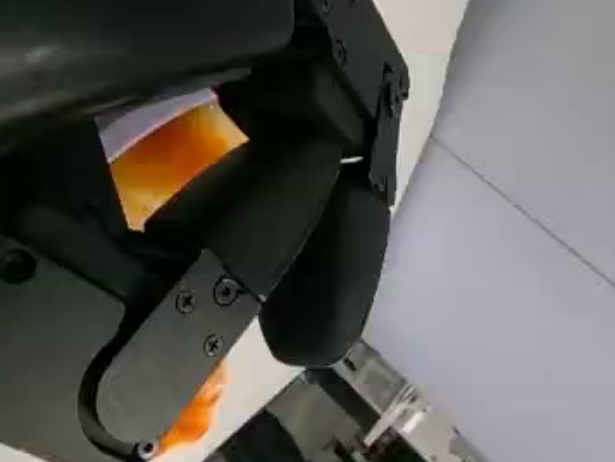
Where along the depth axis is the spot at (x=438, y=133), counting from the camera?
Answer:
~61.8cm
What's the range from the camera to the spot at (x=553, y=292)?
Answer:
~60.8cm
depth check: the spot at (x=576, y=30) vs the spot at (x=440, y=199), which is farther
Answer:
the spot at (x=440, y=199)
